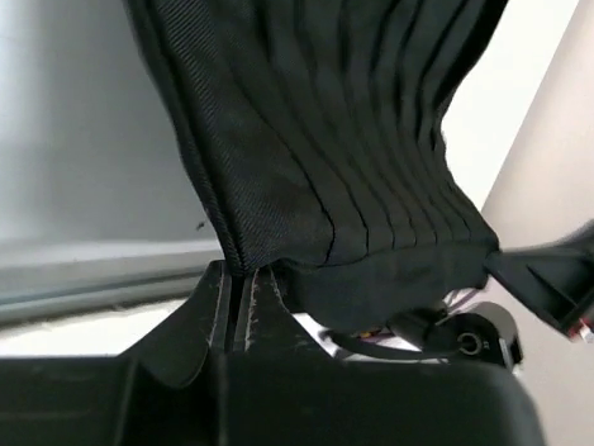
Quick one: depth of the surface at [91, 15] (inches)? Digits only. 7.3
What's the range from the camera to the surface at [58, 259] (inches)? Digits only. 8.7
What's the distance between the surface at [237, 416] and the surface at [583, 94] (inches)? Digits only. 33.3
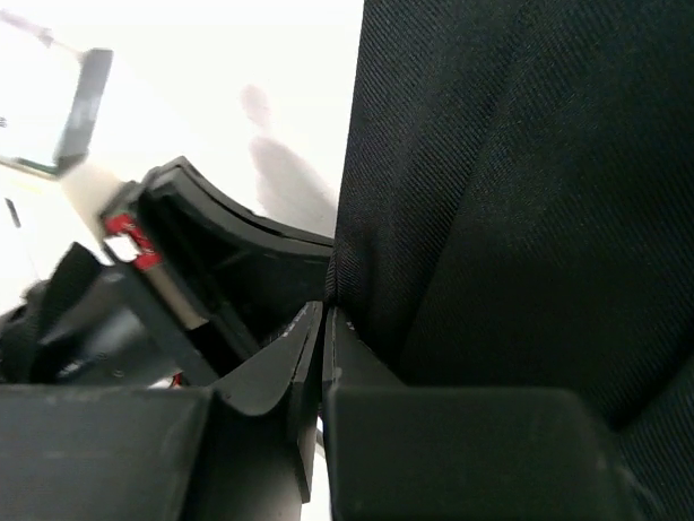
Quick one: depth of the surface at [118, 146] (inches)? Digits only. 13.1
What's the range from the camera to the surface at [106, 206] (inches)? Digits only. 6.5
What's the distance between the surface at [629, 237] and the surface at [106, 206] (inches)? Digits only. 6.7
